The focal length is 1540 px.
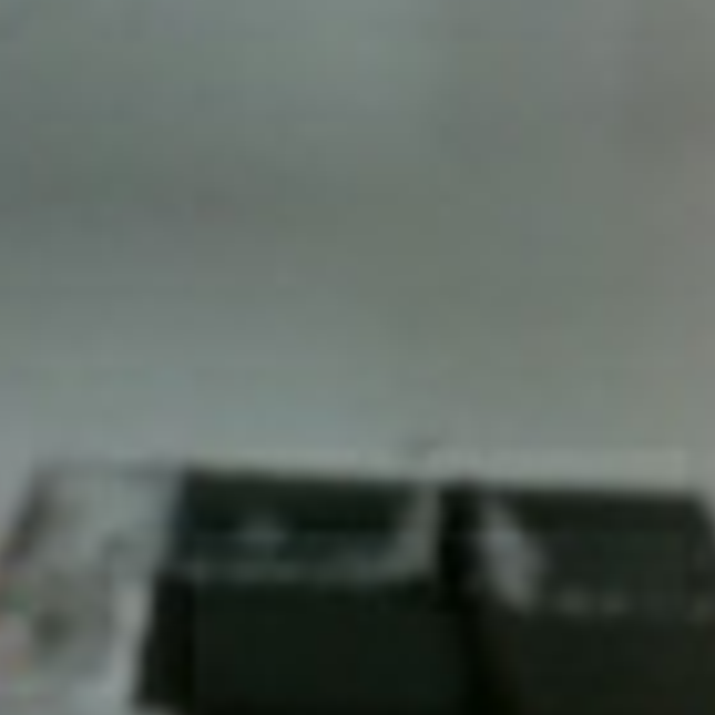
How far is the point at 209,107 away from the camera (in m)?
0.135

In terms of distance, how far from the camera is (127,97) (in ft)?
0.440

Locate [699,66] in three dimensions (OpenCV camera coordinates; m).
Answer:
(0.030, -0.025, 0.134)

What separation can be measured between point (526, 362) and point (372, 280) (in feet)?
0.057

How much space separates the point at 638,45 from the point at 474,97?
15 millimetres

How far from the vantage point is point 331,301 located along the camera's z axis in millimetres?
144

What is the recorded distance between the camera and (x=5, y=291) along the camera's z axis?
0.469 feet

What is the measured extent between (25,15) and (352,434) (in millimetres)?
50

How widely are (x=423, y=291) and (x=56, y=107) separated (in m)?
0.037

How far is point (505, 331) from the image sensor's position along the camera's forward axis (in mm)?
146

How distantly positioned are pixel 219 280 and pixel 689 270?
44 millimetres

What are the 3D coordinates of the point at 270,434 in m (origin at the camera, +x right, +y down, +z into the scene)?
(-0.009, 0.008, 0.151)

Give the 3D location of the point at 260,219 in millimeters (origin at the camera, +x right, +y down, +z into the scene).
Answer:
(-9, -12, 140)

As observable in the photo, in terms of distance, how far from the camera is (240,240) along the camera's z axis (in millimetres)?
141

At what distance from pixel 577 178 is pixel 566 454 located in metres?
0.030

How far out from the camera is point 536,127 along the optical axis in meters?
0.136

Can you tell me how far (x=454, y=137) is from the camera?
0.137 m

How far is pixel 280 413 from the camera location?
0.493 ft
